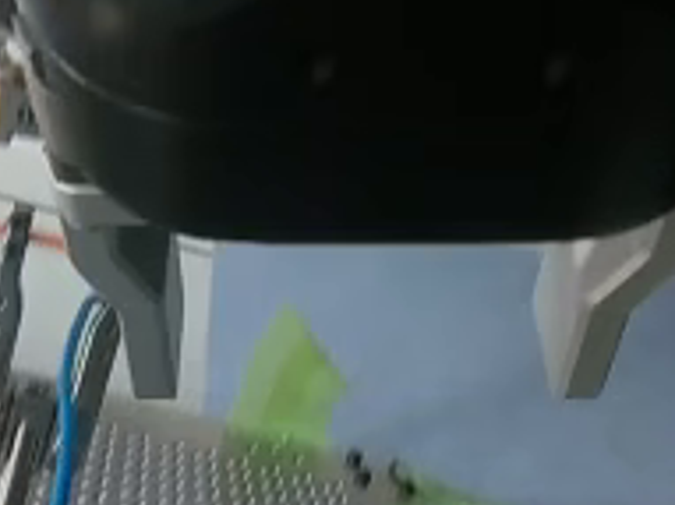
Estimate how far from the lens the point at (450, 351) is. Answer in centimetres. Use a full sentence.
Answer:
The point at (450, 351) lies at roughly 99 centimetres from the camera.
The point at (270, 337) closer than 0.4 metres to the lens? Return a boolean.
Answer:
False
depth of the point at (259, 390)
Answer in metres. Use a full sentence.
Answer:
Measured from the camera, the point at (259, 390) is 0.71 metres away.
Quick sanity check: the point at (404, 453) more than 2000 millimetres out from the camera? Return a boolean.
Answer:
False
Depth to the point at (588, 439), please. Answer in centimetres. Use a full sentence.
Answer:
The point at (588, 439) lies at roughly 91 centimetres from the camera.
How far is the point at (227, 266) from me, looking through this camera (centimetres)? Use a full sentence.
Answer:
The distance between the lens and the point at (227, 266) is 104 centimetres.
